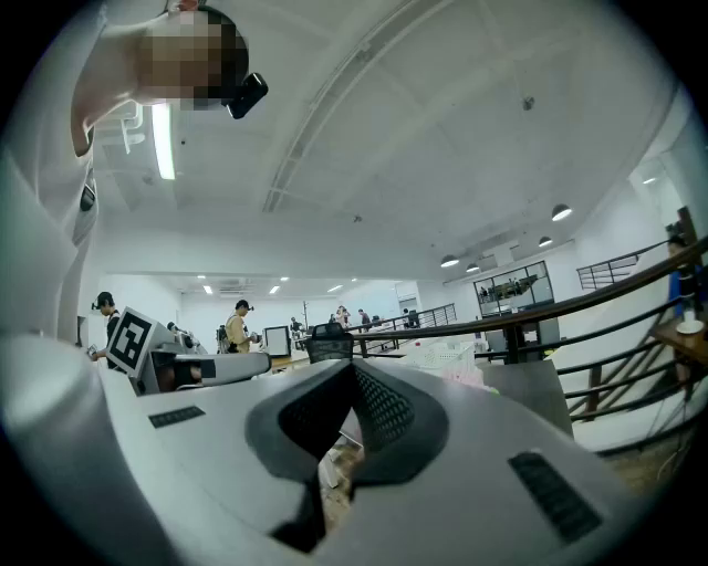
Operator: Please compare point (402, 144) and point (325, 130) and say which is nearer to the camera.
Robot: point (325, 130)
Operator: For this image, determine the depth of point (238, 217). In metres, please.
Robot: 2.50
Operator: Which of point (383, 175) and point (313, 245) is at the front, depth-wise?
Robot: point (383, 175)
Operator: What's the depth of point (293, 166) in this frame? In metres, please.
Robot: 2.11
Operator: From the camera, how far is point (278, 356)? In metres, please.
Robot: 2.15
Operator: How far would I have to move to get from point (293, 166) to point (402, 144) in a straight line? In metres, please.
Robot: 1.70
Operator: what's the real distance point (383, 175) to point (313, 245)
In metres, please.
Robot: 1.92
